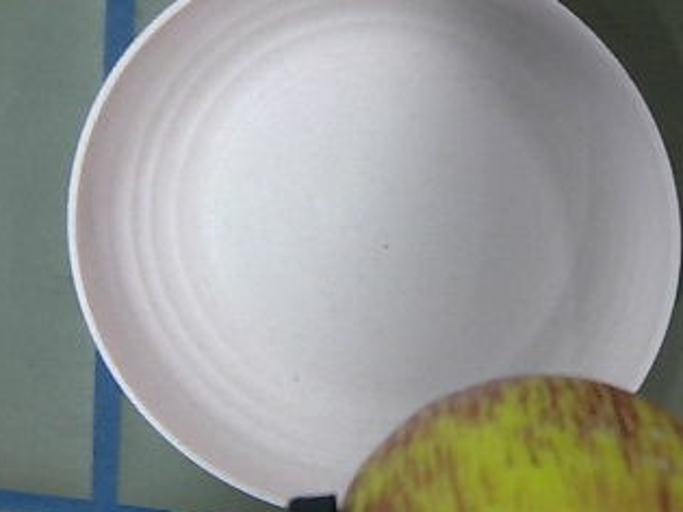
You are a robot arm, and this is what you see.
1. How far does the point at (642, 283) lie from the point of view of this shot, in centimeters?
About 32.3 centimeters.
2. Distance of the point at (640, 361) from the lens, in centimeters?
About 32.4 centimeters.
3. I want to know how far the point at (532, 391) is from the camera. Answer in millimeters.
About 145 millimeters.
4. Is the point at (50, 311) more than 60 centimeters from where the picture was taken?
No.
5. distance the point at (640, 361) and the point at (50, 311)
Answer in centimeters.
About 21.3 centimeters.
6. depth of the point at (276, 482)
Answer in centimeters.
About 36.9 centimeters.
